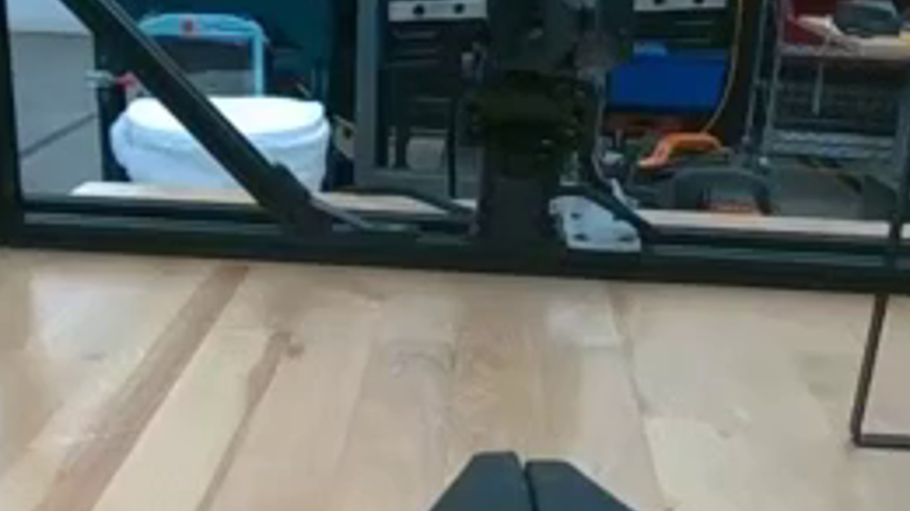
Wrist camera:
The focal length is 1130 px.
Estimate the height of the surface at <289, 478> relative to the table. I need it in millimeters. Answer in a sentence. It's 0 millimetres up.
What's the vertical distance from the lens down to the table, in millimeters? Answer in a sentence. It's 248 millimetres up.
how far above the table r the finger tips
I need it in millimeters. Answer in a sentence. I'd estimate 191 millimetres.
